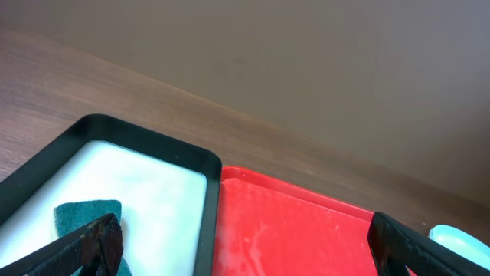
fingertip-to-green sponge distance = 19.7 cm.
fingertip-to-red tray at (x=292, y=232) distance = 28.3 cm.
